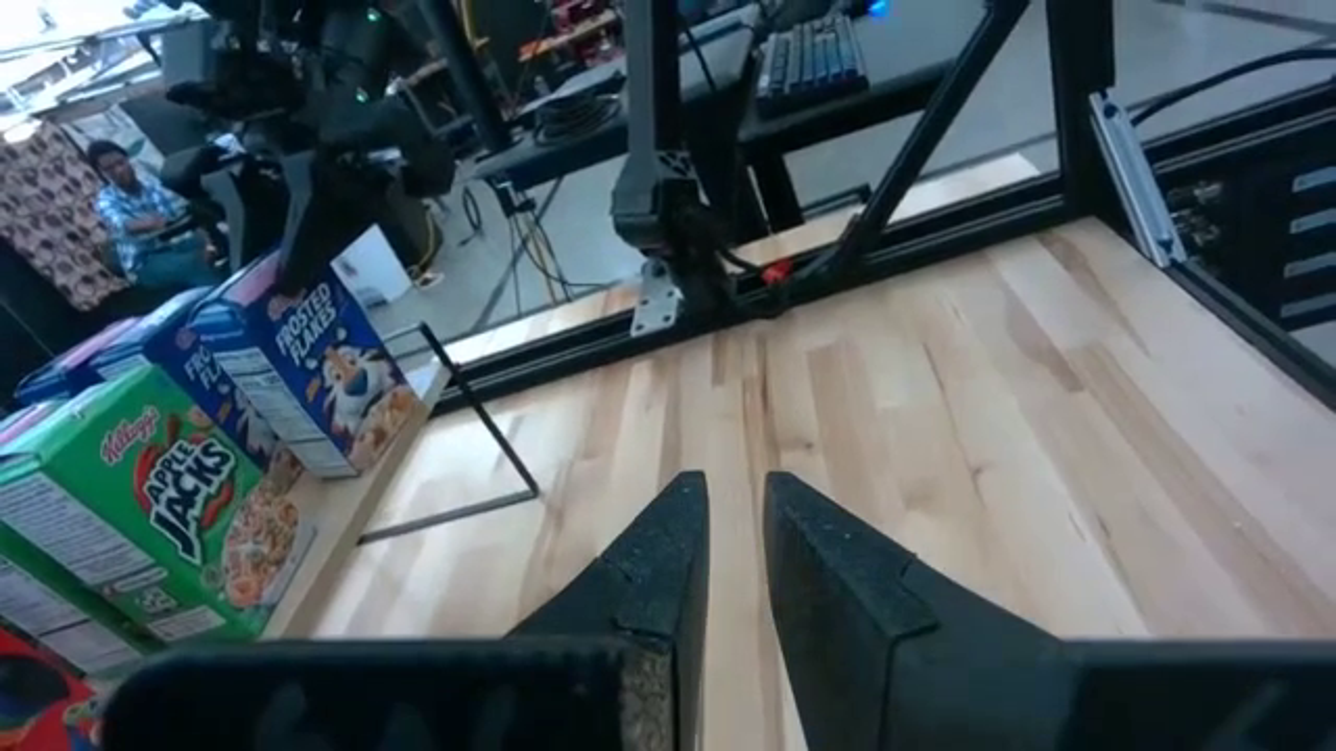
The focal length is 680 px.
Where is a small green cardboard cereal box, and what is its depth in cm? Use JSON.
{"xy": [136, 497], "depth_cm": 28.6}
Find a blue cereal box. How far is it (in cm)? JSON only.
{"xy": [299, 351], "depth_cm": 38.7}
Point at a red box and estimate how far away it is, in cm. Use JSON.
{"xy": [49, 701], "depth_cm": 32.9}
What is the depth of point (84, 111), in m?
4.58
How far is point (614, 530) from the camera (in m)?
0.51
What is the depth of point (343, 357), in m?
0.42
